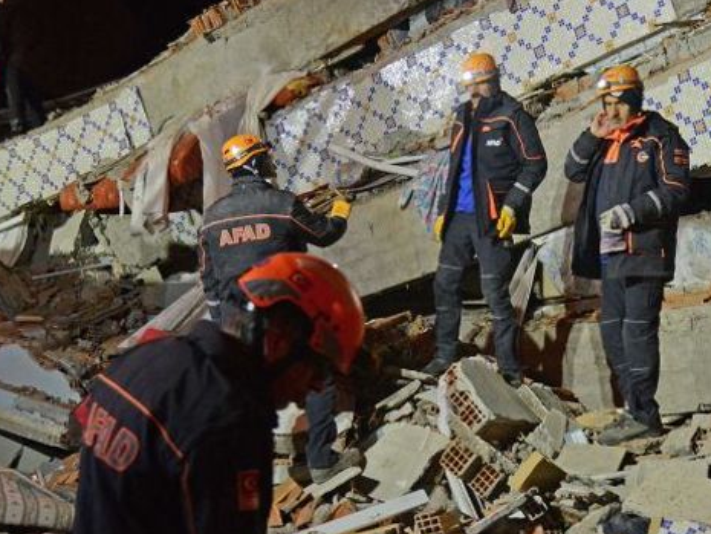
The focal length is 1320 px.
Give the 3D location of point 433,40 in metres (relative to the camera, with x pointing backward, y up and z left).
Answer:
(-12.34, 2.09, -0.73)

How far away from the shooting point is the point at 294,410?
985cm

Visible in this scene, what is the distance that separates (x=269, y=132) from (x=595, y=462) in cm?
615

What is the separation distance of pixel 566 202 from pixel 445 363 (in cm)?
182

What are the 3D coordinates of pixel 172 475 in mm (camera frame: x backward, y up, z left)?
(-3253, -508, 446)

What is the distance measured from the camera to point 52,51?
741 inches

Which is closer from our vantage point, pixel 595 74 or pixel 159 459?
pixel 159 459

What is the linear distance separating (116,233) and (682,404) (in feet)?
22.3

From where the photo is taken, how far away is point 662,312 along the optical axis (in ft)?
31.2

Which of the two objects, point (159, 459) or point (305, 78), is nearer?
point (159, 459)

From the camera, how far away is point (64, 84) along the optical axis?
62.1ft

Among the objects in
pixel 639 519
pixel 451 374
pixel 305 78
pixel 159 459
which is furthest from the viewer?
pixel 305 78

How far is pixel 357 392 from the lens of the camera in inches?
386

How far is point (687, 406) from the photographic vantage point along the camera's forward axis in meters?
9.36

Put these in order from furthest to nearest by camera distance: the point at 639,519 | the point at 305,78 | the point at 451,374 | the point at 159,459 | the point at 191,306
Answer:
the point at 305,78 > the point at 191,306 > the point at 451,374 > the point at 639,519 > the point at 159,459

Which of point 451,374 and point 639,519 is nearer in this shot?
point 639,519

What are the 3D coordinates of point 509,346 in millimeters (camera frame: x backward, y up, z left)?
(-9385, -567, -1104)

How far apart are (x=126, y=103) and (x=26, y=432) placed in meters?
5.83

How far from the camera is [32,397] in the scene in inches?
420

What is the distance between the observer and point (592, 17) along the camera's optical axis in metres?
11.5

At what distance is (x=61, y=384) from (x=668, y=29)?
18.9ft

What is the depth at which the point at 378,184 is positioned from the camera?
39.4 feet

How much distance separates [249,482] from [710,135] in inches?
295
